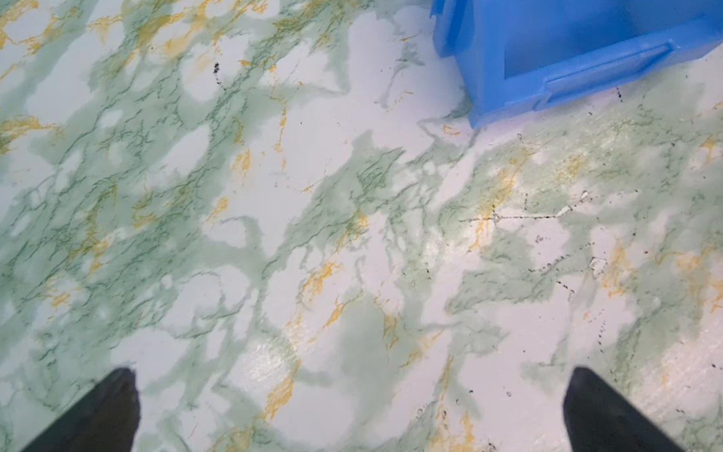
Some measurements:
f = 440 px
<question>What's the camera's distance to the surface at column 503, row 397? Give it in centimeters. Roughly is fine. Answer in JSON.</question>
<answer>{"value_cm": 29}</answer>
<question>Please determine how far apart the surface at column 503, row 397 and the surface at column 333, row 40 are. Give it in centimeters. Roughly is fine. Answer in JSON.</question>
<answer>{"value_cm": 25}</answer>
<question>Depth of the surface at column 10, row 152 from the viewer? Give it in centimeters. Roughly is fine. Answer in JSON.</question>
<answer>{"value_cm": 31}</answer>
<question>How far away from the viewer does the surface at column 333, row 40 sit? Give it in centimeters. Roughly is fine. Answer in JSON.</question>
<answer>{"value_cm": 31}</answer>
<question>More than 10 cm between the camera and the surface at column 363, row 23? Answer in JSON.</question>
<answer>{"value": true}</answer>
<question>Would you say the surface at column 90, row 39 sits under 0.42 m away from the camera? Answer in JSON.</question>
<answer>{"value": true}</answer>
